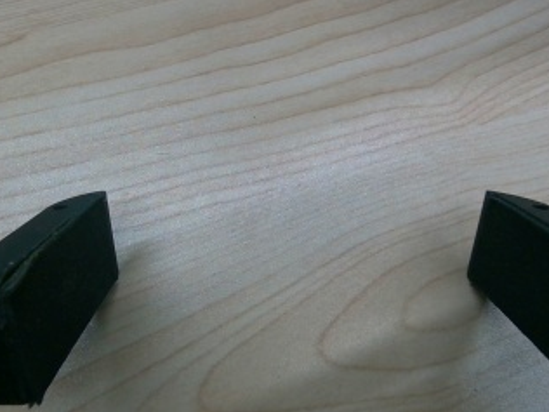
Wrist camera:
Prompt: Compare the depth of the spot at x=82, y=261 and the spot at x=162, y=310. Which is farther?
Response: the spot at x=162, y=310

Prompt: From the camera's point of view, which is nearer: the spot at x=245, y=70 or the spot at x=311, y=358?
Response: the spot at x=311, y=358

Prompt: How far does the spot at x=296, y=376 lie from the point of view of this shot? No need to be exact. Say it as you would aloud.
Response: ten centimetres

